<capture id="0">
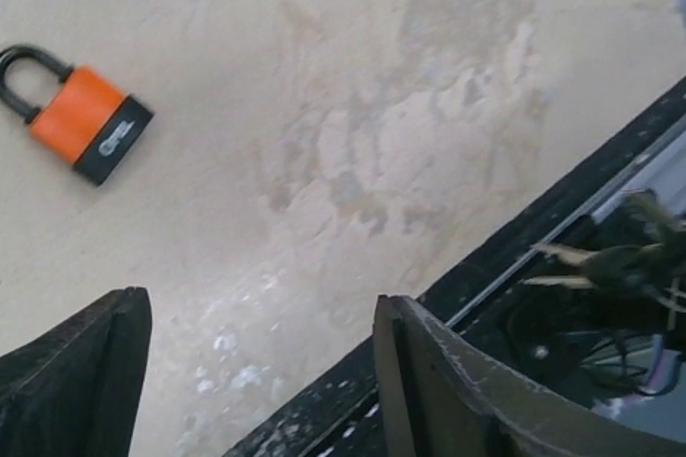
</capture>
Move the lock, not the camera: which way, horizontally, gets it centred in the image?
Right.
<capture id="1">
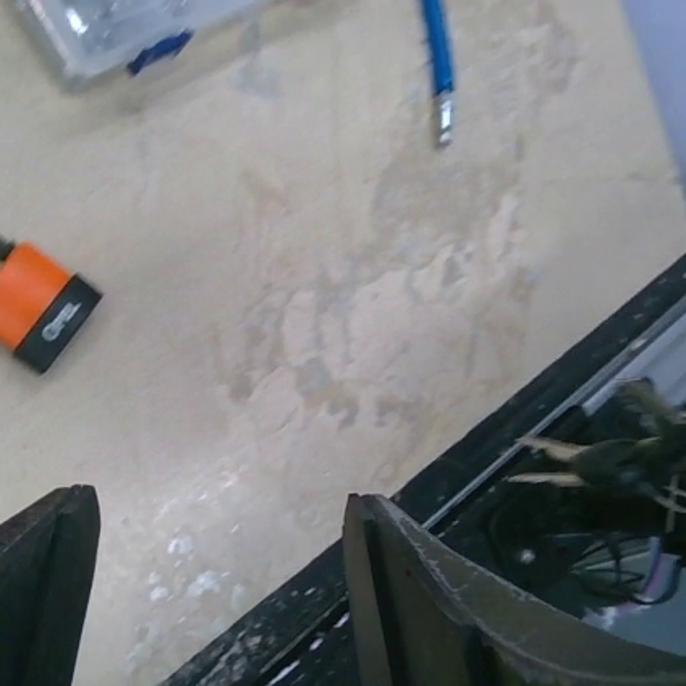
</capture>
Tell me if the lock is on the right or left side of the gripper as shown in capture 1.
Left.
